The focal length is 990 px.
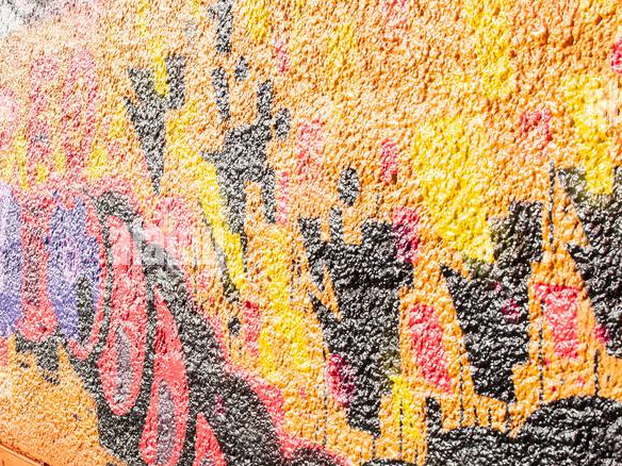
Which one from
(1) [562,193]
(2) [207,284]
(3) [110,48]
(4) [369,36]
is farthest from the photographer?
(3) [110,48]

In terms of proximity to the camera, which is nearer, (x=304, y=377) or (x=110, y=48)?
(x=304, y=377)

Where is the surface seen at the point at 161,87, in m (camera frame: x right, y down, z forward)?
(-0.55, -0.53, 3.65)

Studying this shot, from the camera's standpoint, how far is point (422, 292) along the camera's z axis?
253cm

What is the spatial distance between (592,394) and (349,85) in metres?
1.09

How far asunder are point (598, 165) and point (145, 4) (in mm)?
2144

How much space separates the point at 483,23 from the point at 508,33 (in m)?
0.09

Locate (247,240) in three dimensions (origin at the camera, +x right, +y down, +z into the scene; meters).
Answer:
(-0.20, 0.03, 3.17)

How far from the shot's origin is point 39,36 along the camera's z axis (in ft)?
15.4

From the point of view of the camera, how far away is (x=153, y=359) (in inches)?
145

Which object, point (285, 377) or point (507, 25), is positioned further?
point (285, 377)

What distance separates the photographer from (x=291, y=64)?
302 cm

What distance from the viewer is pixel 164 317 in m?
3.62

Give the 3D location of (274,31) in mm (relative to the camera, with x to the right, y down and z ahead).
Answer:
(-118, -615, 3099)

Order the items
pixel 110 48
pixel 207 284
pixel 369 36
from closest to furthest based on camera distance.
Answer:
pixel 369 36 < pixel 207 284 < pixel 110 48

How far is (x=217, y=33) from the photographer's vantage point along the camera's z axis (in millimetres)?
3340

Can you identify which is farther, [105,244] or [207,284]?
[105,244]

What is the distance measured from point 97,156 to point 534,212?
7.50ft

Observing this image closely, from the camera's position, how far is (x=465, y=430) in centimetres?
241

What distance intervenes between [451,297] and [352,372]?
0.43 m

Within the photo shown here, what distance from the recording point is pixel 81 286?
4.21 m

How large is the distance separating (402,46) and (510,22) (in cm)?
35

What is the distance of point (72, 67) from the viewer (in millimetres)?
4310
